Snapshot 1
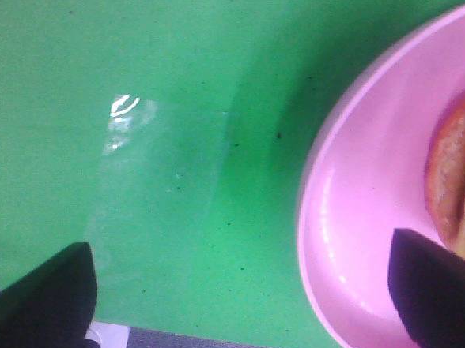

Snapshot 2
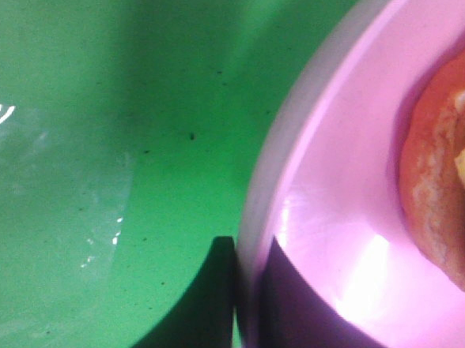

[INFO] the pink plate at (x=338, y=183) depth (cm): 12.2
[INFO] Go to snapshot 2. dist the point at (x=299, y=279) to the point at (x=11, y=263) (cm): 13.6
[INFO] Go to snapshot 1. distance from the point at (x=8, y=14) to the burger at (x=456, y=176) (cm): 22.1
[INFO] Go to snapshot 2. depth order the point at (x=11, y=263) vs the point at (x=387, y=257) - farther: point at (x=11, y=263)
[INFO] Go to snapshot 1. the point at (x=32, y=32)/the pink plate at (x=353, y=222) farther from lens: pink plate at (x=353, y=222)
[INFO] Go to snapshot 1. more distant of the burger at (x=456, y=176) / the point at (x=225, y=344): point at (x=225, y=344)
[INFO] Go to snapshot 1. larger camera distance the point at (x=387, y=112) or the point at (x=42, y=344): point at (x=387, y=112)
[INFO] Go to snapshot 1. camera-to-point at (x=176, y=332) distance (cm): 23.6
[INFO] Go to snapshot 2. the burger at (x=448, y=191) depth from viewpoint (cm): 12.2
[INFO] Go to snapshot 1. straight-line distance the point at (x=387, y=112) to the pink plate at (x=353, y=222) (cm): 6.1
